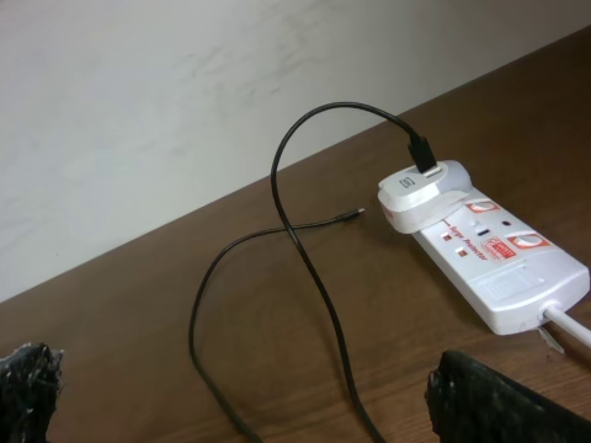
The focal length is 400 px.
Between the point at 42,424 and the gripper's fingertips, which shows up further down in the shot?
The point at 42,424 is further down in the shot.

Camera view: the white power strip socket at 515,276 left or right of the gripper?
Aligning the TCP with the white power strip socket at 515,276 requires a shift to the right.

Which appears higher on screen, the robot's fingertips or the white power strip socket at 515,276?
The white power strip socket at 515,276 is higher in the photo.

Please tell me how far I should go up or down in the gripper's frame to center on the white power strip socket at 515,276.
The gripper's vertical error to the white power strip socket at 515,276, expressed in its own frame, is 0.068m down.

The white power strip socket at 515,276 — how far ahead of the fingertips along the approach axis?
The white power strip socket at 515,276 lies ahead of the gripper tips, along the gripper axis, by 0.147m.

